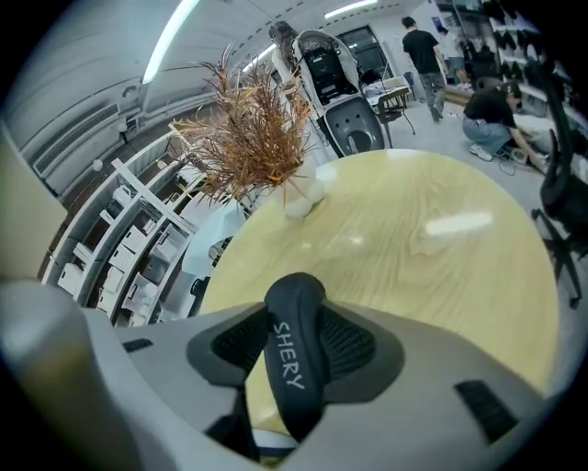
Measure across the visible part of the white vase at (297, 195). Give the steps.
Actual span ~ 7.6 cm
Opposite edges: (283, 208), (316, 179)
Span in the image = sqrt((316 - 283)**2 + (208 - 179)**2) = 44 px
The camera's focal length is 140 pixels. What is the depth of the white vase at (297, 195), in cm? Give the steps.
Distance from the camera = focal length * actual span / span in the image = 140 * 7.6 / 44 = 24.2 cm
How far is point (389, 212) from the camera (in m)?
0.163
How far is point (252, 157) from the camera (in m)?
0.163
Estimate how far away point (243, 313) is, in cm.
8.6
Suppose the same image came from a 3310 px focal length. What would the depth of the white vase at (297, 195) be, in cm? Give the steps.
Distance from the camera = focal length * actual span / span in the image = 3310 * 7.6 / 44 = 571.7 cm
